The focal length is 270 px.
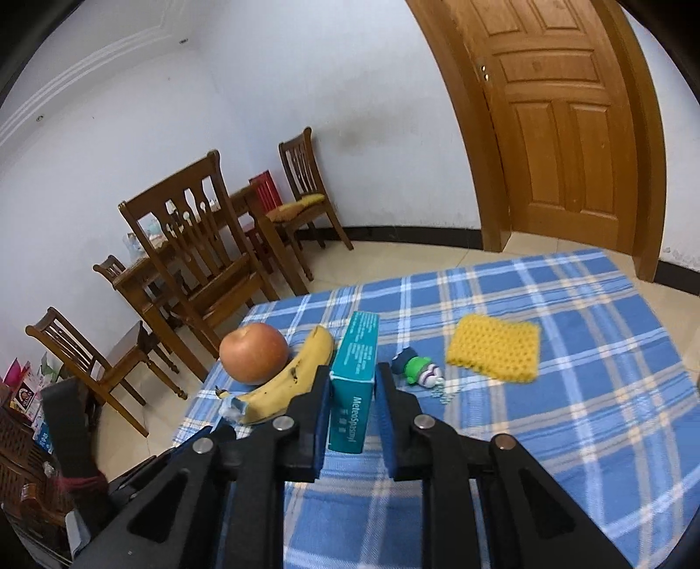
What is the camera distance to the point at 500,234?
120.9 centimetres

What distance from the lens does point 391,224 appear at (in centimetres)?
166.7

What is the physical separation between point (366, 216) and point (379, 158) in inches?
17.87

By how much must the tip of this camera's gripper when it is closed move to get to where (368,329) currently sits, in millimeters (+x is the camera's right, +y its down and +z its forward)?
(10, -21, 34)

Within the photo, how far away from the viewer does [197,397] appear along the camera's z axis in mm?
303

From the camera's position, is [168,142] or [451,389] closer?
[451,389]

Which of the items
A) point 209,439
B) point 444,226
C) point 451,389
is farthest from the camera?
point 444,226

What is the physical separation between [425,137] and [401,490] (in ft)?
4.580

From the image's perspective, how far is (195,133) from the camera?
5.780ft

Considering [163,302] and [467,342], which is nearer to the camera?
[467,342]

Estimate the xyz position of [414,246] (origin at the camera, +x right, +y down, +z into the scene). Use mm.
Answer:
(402, -364, 1626)

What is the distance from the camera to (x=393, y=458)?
0.070 meters

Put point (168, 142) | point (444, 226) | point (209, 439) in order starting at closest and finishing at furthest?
point (209, 439) < point (444, 226) < point (168, 142)

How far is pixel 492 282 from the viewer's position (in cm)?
28.3

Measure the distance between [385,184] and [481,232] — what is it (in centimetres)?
63.0

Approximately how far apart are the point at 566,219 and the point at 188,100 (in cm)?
303.6

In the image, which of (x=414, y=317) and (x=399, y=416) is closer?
(x=399, y=416)

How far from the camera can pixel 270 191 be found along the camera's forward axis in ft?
6.678

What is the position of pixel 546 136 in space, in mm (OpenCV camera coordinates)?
(946, -811, 841)

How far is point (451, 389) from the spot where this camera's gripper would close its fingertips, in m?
0.115

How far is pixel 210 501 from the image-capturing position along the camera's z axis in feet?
0.166

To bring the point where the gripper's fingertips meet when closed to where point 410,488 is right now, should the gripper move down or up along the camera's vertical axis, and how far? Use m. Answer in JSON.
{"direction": "down", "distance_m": 0.090}

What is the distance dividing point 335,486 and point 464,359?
5.74 inches

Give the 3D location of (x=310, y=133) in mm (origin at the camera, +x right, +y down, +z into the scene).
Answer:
(-255, -1091, 1458)

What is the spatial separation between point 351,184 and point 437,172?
62.9 cm

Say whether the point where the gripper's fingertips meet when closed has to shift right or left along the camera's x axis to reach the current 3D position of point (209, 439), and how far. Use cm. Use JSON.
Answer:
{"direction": "left", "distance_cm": 4.5}

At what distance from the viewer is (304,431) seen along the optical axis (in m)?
0.078
